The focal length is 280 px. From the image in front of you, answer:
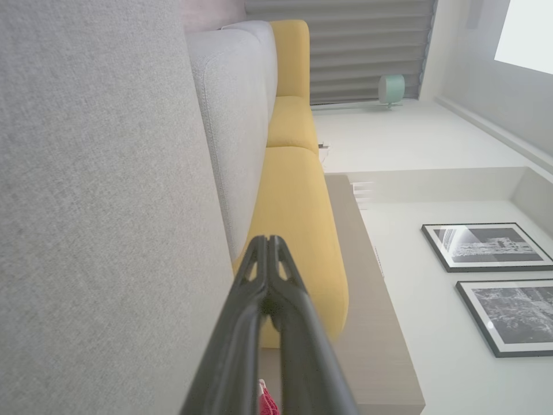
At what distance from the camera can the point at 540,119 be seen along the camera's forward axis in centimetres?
223.2

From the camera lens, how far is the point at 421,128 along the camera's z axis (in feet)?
9.244

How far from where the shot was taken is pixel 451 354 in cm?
120.5

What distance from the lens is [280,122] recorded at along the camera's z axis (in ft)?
6.821

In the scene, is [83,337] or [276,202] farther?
[276,202]

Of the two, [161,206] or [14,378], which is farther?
[161,206]

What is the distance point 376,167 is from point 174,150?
2.051 m

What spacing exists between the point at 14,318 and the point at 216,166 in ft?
1.764

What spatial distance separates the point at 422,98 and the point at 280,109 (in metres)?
2.311

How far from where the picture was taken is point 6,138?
12.0 centimetres

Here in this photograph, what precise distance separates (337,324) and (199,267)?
689mm

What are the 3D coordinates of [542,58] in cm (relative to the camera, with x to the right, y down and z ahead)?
(202.2, -113.4, 213.7)

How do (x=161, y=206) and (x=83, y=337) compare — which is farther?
(x=161, y=206)

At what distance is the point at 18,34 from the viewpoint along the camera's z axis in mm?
127

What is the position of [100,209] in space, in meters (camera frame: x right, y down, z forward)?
(-0.115, 0.001, 0.178)

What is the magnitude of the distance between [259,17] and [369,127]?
1809 millimetres

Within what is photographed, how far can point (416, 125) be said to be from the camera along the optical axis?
9.456 ft

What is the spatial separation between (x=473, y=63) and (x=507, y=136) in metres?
1.105

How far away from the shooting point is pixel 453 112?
3188mm

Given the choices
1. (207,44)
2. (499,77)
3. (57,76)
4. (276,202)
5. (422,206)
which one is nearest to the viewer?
(57,76)

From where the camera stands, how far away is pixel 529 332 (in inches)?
48.96

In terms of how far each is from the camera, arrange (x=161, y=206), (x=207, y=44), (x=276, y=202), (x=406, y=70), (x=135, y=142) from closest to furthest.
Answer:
(x=135, y=142), (x=161, y=206), (x=207, y=44), (x=276, y=202), (x=406, y=70)

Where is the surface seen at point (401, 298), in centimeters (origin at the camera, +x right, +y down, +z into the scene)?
(65.4, 48.0, 147.4)
